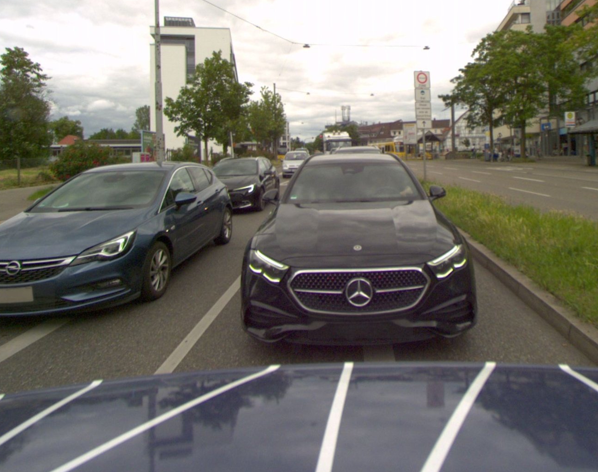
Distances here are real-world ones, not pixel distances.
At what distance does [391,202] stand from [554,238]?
8.17 feet

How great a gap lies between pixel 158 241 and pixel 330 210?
2077 mm

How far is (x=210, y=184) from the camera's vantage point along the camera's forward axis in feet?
23.4

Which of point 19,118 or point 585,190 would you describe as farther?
point 19,118

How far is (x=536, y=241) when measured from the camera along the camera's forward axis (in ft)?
19.0

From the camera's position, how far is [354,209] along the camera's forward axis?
5.58m

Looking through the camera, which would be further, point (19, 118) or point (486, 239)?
point (19, 118)

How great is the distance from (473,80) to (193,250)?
3857 centimetres

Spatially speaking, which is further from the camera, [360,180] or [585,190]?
[585,190]

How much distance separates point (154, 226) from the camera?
4.96 meters

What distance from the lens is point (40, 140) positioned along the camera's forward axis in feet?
171

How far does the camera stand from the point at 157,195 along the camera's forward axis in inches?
235

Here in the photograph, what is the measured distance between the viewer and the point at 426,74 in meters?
13.2

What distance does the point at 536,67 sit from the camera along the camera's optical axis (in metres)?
31.2

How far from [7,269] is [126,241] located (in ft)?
3.11

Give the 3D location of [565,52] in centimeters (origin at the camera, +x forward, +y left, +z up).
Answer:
(3141, -2299, 1549)

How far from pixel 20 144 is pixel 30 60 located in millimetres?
13182

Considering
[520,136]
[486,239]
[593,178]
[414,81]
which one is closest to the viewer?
[486,239]

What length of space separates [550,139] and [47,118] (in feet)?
212

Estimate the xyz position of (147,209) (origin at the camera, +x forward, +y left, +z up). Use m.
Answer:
(5.62, 1.88, 0.38)

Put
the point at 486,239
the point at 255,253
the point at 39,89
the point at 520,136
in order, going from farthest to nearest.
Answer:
the point at 39,89, the point at 520,136, the point at 486,239, the point at 255,253

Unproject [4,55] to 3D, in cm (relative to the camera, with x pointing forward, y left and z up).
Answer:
(5177, 3493, 2178)

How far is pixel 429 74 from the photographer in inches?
519
